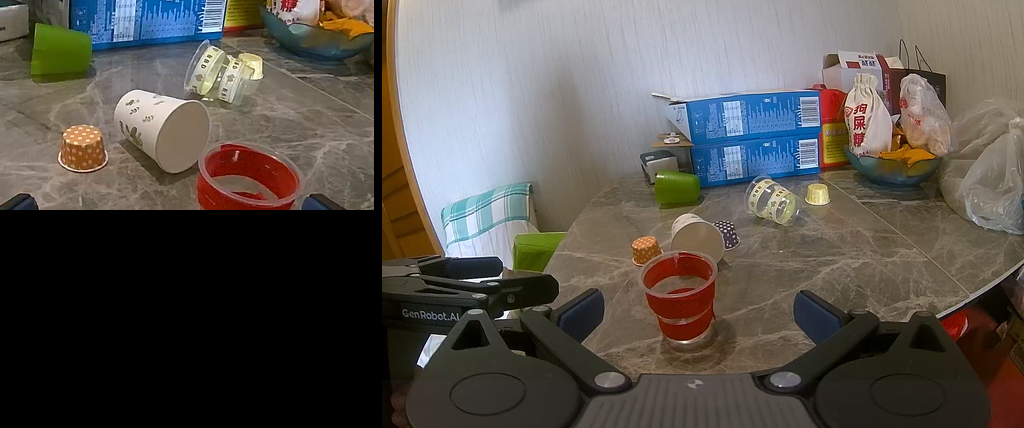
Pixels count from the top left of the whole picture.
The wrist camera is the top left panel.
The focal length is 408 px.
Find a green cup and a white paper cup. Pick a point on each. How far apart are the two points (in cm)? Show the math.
Green cup: at (61, 50), depth ≈ 53.3 cm
White paper cup: at (164, 127), depth ≈ 35.2 cm
Gap in the image plane ≈ 16.9 cm
Depth gap = 53.3 - 35.2 = 18.1 cm
Straight-line distance = sqrt(gap in the image plane^2 + depth gap^2) = sqrt(16.9^2 + 18.1^2) = 24.8 cm
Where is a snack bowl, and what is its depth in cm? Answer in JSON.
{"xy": [319, 38], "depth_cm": 66.4}
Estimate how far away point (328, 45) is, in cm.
67.0
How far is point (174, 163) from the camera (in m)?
0.37
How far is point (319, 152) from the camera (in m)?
0.44
